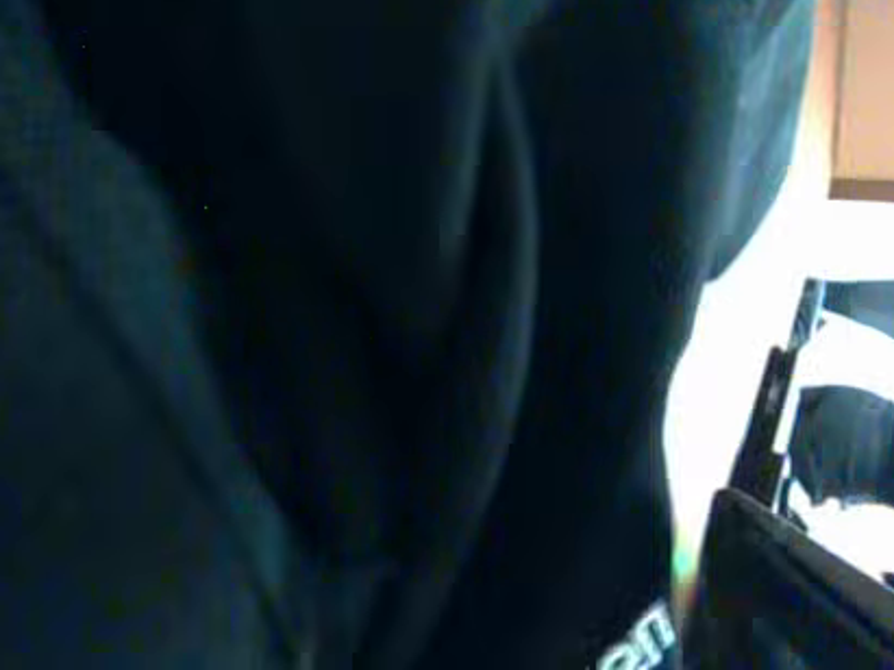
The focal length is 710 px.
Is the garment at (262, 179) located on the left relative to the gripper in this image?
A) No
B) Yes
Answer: B)
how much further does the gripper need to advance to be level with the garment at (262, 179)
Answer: 12 mm
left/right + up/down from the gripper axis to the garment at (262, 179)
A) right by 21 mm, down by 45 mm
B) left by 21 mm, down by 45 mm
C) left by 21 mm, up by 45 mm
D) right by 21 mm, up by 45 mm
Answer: C)
